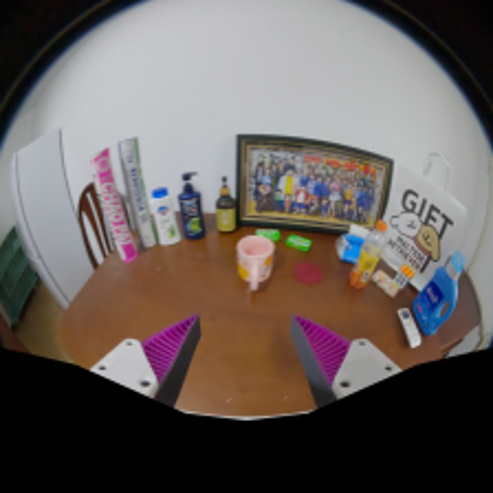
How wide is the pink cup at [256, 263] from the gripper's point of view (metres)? 0.086 m.
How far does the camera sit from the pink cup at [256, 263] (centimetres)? 47.4 cm.
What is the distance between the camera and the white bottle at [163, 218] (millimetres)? 600 mm.
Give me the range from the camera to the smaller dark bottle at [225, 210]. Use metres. 0.654 m.
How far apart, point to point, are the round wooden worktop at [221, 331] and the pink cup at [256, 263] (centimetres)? 18.5 cm.
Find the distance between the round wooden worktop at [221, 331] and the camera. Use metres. 0.401 m.
